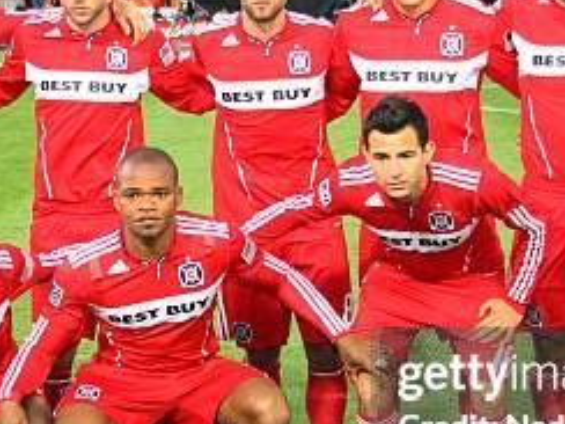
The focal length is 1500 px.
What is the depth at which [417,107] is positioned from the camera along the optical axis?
5.35 m

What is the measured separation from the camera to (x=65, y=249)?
5.62 meters

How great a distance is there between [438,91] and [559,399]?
1289 millimetres

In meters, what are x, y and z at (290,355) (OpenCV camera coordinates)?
(0.05, 0.83, 8.61)

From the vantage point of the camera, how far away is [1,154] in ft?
56.2

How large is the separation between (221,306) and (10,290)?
955mm

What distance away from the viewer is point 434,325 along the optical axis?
18.2 feet

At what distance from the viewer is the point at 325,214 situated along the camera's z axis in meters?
5.62

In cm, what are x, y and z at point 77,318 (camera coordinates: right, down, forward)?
(-74, 38, 538)

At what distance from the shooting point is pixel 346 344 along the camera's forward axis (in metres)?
5.34

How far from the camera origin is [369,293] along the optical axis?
5717 millimetres

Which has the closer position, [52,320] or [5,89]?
[52,320]

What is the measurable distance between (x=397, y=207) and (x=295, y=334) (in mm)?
3711

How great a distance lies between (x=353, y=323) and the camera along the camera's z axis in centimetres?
571

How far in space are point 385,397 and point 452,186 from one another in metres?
0.82

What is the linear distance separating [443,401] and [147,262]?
122 centimetres

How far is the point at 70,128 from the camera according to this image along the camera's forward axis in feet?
19.9

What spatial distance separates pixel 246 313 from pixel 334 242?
463mm

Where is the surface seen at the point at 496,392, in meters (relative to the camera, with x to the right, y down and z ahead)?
(0.80, 0.68, 5.63)
